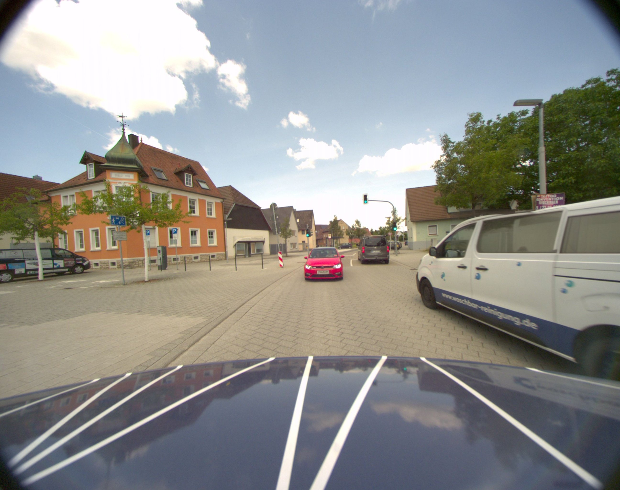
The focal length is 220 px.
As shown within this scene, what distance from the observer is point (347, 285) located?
8.75 meters

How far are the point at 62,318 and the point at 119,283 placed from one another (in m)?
6.97

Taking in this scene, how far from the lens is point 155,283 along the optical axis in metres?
10.9

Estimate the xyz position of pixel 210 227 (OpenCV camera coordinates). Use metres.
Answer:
(-11.73, -2.35, 25.27)

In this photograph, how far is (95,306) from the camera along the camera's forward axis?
670 cm

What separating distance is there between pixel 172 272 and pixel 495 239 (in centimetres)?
1780

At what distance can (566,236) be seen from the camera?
7.37ft

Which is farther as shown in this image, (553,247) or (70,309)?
(70,309)

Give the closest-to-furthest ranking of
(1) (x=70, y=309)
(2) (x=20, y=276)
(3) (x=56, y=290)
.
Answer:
(1) (x=70, y=309), (3) (x=56, y=290), (2) (x=20, y=276)

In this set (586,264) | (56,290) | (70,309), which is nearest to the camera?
(586,264)

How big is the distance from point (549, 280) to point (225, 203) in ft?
101

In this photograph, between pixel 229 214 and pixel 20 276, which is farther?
pixel 229 214

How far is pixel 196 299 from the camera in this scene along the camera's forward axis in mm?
7067

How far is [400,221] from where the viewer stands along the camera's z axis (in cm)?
2412

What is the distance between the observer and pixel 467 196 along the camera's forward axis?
29.6 ft

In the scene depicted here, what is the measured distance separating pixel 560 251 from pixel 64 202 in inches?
1226

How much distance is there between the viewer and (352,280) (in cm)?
969

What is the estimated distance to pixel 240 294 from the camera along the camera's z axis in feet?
24.7

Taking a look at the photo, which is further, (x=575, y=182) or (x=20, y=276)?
(x=575, y=182)

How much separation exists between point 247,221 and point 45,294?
72.6 feet

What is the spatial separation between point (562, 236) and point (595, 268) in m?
0.46

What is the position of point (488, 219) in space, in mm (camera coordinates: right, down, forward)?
(23397, -3713, 28726)

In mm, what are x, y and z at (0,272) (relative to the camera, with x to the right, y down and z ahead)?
(-17717, 1437, 12415)
